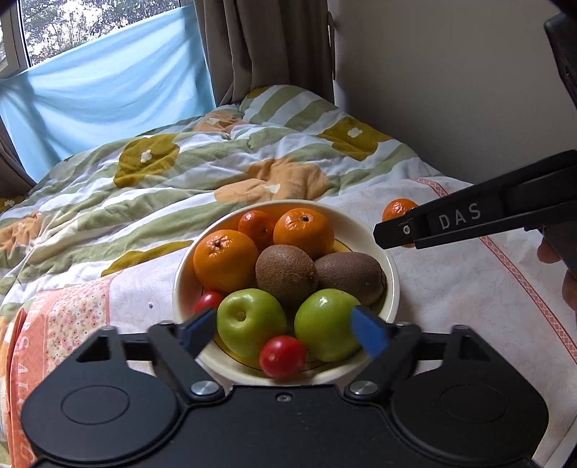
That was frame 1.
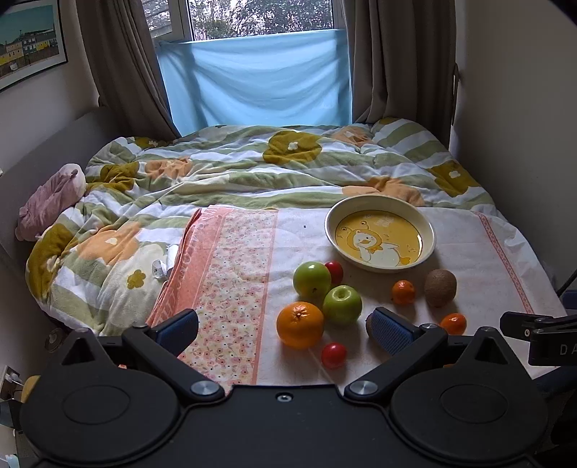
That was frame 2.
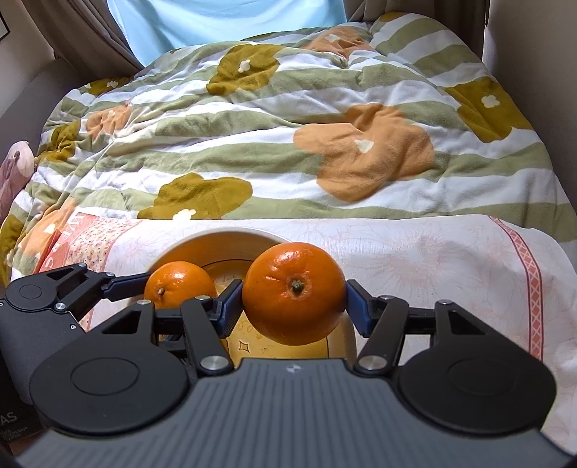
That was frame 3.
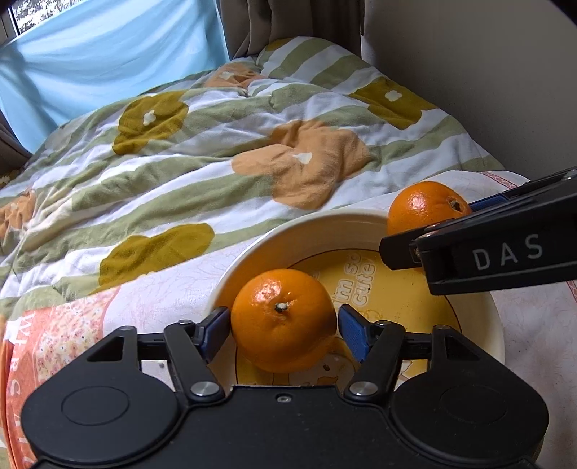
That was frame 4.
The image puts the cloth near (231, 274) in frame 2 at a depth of 0.450 metres.
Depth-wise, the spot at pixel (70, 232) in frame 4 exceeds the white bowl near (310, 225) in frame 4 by 0.320 metres.
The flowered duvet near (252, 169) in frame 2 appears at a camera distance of 1.077 metres.
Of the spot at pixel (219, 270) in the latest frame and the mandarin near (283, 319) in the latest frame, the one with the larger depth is the spot at pixel (219, 270) in the latest frame.
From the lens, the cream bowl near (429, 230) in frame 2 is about 0.439 metres away.
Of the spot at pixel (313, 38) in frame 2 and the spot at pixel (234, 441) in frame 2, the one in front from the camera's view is the spot at pixel (234, 441) in frame 2.
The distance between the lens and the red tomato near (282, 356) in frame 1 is 0.172 metres.
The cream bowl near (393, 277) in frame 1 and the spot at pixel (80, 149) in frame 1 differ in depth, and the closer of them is the cream bowl near (393, 277) in frame 1.
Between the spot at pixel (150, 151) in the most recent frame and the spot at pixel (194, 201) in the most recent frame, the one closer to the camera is the spot at pixel (194, 201) in the most recent frame.
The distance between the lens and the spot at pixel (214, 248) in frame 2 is 0.500 metres.
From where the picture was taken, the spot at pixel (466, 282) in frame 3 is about 0.188 metres away.
